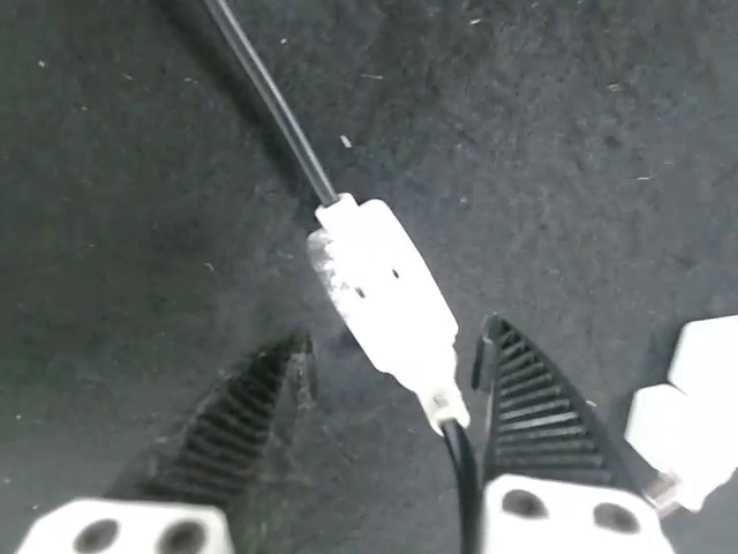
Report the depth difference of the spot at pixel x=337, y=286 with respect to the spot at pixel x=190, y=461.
6.8 centimetres
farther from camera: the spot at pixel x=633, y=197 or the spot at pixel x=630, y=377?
the spot at pixel x=630, y=377
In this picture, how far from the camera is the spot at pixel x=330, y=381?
19.1 centimetres
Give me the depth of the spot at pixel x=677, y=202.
18.9 centimetres
